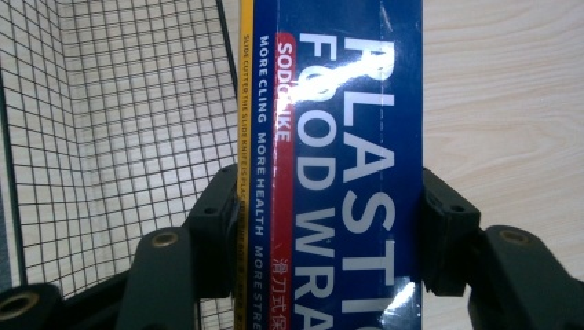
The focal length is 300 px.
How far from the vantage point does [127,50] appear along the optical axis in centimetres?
26.8

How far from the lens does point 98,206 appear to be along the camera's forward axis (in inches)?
9.94

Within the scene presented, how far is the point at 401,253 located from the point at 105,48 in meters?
0.301

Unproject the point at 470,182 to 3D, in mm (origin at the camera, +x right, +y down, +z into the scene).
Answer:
(168, 16, 281)

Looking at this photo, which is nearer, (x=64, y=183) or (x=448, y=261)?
(x=448, y=261)

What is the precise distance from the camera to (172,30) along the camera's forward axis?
273 mm

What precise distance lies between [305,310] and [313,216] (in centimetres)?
2.4

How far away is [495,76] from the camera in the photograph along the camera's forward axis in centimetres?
29.3

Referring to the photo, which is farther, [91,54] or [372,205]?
[91,54]

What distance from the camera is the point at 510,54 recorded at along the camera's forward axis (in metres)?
0.296

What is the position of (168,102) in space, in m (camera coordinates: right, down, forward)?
(-0.110, -0.056, 0.266)

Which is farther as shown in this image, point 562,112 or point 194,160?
point 562,112

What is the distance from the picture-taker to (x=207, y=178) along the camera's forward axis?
26.3 cm

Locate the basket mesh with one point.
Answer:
(117,131)

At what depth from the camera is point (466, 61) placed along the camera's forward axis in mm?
292

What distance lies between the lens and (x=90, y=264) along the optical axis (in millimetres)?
248

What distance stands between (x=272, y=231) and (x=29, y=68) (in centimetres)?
30.7

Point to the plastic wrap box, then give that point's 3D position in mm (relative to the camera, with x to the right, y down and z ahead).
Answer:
(338,158), at (12, -2, 77)

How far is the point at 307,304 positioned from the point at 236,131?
0.217 meters
